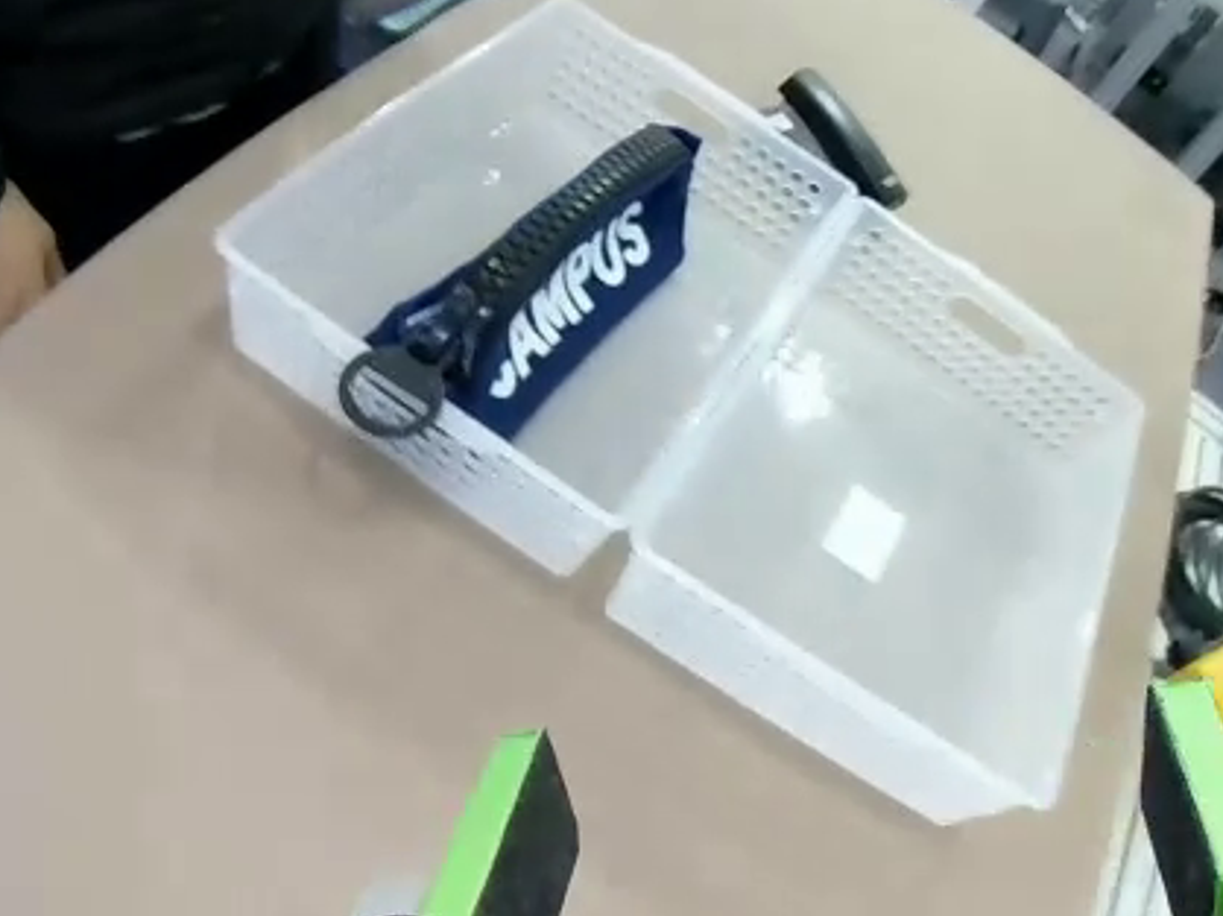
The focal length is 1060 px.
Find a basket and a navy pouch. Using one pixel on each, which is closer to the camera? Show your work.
Basket: at (879, 537), depth: about 56.1 cm
Navy pouch: at (490, 343), depth: about 43.5 cm
Compare the depths: 43.5 < 56.1
Closer to the camera: navy pouch
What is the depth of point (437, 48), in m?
0.628
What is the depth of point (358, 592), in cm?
42.4
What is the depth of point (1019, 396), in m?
0.635
